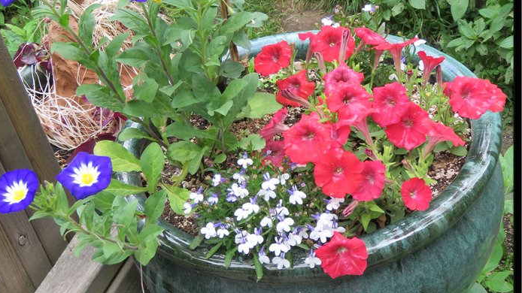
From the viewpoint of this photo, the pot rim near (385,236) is 110.0 cm away.
